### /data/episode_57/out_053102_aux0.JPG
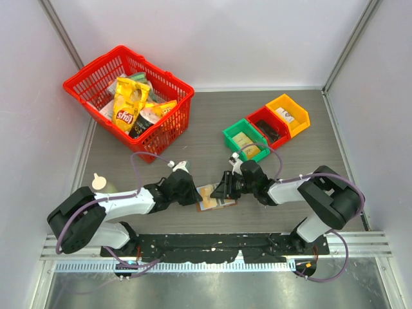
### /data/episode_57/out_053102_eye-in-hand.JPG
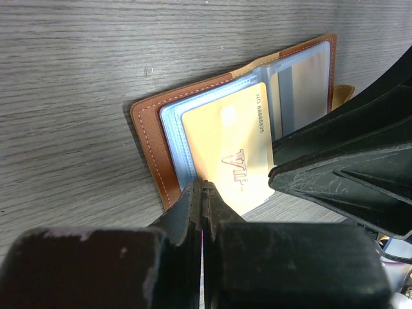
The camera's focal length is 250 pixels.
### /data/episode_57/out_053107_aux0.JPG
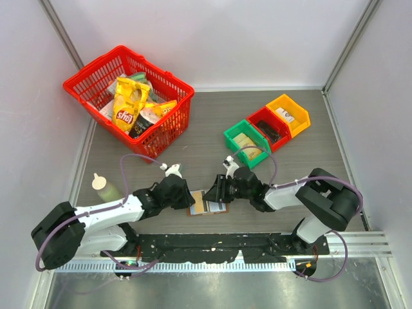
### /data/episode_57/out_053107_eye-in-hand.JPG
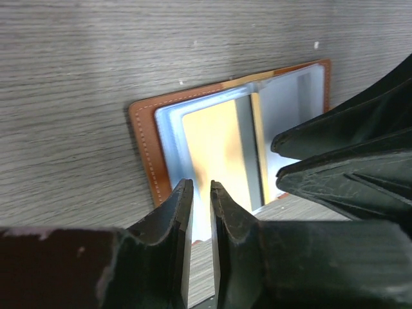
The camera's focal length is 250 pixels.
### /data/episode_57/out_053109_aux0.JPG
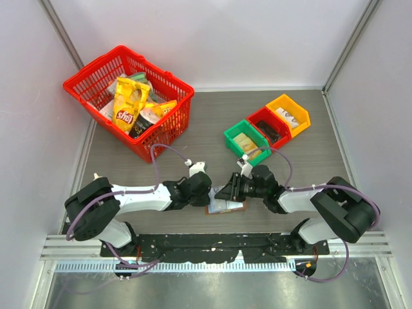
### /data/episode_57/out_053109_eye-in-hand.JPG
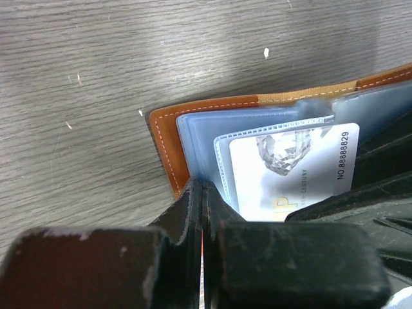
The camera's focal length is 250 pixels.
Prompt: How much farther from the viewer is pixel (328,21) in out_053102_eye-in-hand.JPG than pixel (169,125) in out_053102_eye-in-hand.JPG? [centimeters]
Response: 5.2 cm

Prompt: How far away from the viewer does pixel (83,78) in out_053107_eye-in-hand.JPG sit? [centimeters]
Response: 12.1 cm

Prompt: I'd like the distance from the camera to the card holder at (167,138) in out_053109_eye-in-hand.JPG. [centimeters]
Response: 13.6 cm

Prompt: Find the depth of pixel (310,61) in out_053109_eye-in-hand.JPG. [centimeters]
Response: 16.0 cm

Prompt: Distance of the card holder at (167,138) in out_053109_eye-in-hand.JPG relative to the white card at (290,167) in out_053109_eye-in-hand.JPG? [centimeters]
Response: 6.4 cm

